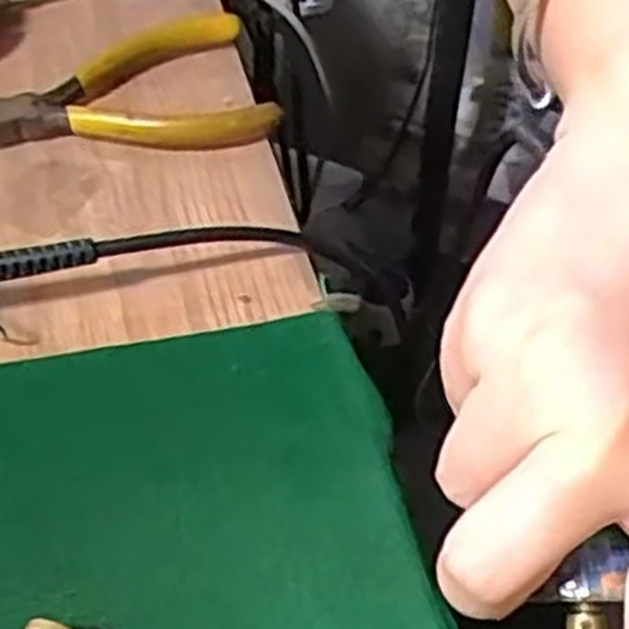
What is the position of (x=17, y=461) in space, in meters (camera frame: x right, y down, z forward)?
(-0.085, 0.042, 0.272)

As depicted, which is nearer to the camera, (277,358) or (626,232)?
(626,232)

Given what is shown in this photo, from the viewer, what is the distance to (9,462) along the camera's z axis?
27.2 cm

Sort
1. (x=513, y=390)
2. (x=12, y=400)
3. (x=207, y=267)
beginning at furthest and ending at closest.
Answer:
(x=207, y=267) → (x=12, y=400) → (x=513, y=390)

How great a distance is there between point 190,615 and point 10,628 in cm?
4.5

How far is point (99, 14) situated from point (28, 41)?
0.039 m

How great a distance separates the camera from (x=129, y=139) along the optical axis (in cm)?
37.9

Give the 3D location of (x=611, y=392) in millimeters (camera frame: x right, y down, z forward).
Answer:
(54, 14, 174)

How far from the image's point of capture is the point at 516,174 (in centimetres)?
141.9

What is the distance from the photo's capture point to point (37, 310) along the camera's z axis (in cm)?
31.6

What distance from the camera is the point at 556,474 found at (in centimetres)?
17.5

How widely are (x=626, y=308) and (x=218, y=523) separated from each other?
128mm

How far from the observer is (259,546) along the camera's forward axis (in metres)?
0.252

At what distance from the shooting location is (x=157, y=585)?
9.57 inches

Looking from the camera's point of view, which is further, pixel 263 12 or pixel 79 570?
pixel 263 12

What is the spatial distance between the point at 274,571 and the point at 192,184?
0.171 meters

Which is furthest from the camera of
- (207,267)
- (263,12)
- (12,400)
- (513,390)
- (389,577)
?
(263,12)

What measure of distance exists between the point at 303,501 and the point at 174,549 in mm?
38

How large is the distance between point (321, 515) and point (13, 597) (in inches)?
3.29

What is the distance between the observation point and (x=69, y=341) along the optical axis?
0.305 metres

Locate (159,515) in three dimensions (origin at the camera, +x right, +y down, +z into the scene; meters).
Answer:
(-0.043, 0.055, 0.259)

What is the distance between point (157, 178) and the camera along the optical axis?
37.0 cm
